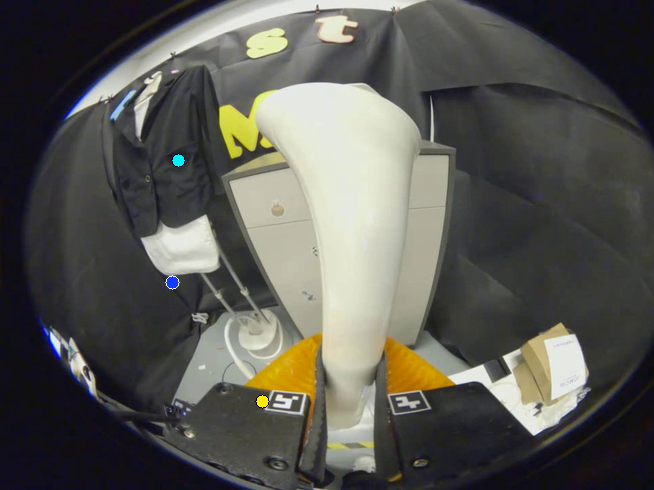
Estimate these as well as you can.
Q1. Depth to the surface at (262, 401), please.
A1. Approximately 5.9 cm.

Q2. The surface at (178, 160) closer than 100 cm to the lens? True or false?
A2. true

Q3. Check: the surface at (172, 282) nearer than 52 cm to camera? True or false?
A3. false

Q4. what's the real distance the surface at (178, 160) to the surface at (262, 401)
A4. 61.7 cm

